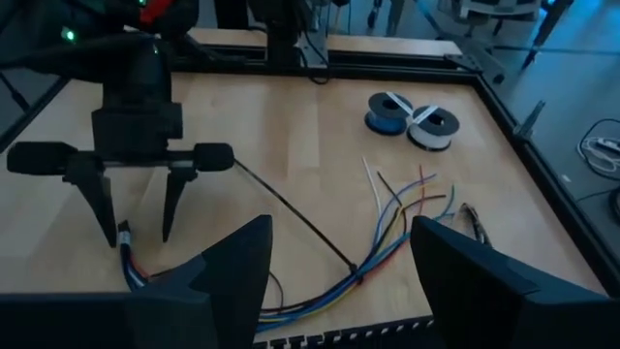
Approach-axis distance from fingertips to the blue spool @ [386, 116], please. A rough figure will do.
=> 36 centimeters
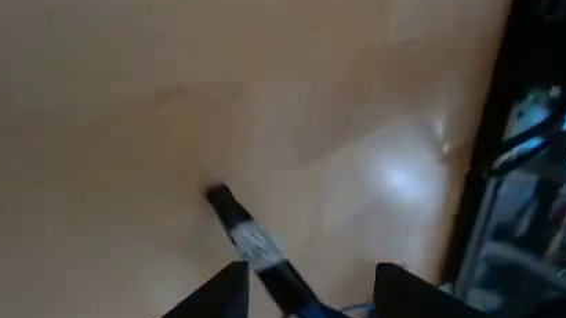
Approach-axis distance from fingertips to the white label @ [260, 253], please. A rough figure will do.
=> 3 centimeters
